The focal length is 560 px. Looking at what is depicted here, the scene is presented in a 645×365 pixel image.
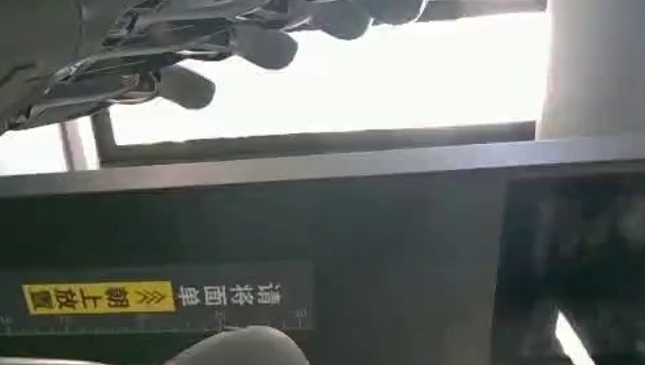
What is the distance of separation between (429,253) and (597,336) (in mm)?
112

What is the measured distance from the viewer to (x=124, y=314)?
0.313 m

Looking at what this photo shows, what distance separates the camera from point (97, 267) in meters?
0.301

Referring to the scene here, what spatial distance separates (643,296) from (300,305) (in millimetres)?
185

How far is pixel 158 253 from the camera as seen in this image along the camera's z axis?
11.76 inches

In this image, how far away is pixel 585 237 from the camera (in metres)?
0.303

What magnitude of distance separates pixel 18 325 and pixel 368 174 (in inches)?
8.83

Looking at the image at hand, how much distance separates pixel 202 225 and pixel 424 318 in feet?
0.441

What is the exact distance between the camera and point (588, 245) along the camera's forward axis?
0.999ft

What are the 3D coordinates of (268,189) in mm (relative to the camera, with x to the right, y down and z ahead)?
(-28, 4, 287)

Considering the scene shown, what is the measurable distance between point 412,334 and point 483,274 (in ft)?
0.172

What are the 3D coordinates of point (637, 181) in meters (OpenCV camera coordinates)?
(0.154, 0.000, 0.291)

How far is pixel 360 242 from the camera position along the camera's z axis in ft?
0.983

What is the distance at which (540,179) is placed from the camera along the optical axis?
0.289 metres

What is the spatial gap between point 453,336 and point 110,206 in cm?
20.4

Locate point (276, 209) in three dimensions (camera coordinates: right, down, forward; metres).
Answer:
(-0.025, 0.015, 0.291)

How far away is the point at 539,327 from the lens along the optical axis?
0.323 meters

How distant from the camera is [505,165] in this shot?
286mm
